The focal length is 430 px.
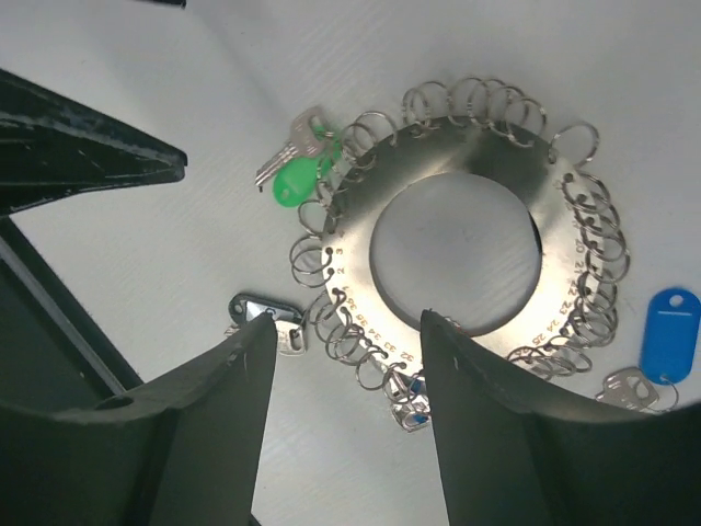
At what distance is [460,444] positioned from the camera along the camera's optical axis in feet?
0.316

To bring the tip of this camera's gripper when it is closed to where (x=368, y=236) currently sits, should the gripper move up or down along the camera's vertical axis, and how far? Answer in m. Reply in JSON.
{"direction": "up", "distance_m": 0.035}

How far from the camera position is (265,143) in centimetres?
22.9

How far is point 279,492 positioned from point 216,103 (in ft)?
0.803

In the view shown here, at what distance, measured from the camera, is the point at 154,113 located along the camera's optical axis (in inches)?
9.45

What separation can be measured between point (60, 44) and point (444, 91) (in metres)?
0.220

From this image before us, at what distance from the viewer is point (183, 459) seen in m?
0.067

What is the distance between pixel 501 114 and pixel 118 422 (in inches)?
7.91

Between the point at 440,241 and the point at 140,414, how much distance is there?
0.181 m

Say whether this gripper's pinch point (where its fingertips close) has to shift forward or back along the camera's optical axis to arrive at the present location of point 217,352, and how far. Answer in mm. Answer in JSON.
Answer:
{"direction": "back", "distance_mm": 45}

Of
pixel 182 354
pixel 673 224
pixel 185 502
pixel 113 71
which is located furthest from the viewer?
pixel 182 354

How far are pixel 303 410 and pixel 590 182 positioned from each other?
0.659ft

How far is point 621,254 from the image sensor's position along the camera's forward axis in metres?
0.203

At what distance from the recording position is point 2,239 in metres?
0.288

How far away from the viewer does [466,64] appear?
0.653ft

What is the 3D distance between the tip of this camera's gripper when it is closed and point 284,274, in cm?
10.3

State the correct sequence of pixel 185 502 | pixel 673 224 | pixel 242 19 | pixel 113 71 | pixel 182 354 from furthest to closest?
pixel 182 354, pixel 113 71, pixel 242 19, pixel 673 224, pixel 185 502

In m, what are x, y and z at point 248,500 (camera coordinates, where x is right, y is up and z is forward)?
(-0.026, -0.059, 0.108)

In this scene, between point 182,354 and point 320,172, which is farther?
point 182,354

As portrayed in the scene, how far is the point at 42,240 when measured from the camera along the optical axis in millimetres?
278

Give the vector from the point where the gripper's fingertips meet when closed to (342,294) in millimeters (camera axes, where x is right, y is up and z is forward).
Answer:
(-4, 3, 88)

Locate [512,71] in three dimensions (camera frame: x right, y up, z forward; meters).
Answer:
(0.074, 0.091, 0.195)

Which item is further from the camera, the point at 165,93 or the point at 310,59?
the point at 165,93

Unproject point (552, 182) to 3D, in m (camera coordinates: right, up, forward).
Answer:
(0.095, 0.041, 0.202)

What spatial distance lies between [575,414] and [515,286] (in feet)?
0.542

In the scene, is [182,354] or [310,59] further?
[182,354]

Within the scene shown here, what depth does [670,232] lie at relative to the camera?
0.197 meters
